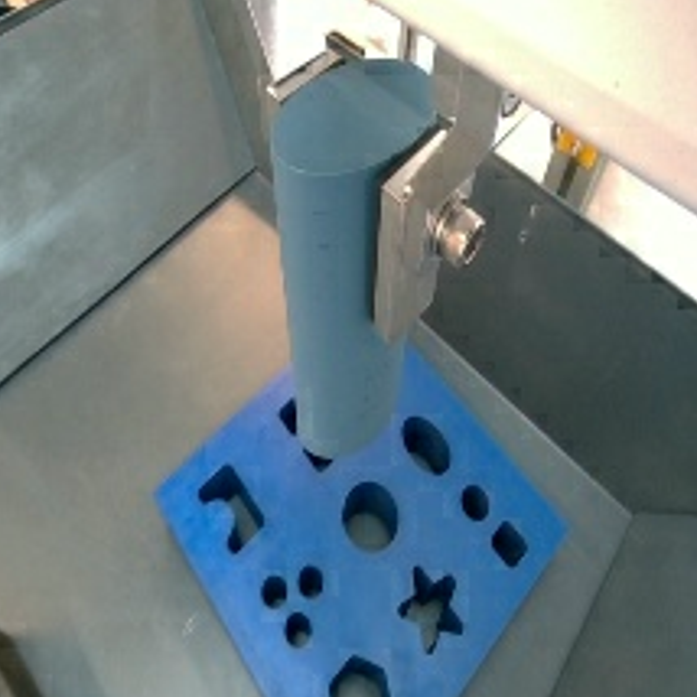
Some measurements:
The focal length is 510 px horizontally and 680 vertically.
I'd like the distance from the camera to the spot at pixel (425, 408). 43.0 cm
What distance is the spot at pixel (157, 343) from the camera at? 50.4 cm
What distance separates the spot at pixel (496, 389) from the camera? 50.0 cm
